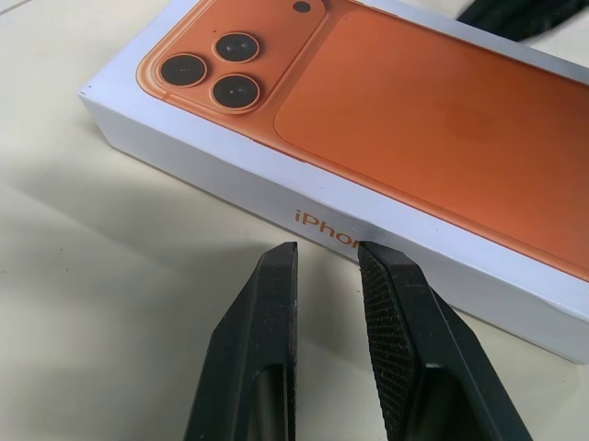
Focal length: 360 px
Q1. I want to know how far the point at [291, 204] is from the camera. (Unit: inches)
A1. about 3.9 inches

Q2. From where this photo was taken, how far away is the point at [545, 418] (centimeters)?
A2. about 9.9 centimeters

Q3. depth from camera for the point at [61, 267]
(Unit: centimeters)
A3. about 10.7 centimeters

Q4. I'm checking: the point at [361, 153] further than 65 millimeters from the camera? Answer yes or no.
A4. yes

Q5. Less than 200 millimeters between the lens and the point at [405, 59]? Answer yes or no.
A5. yes

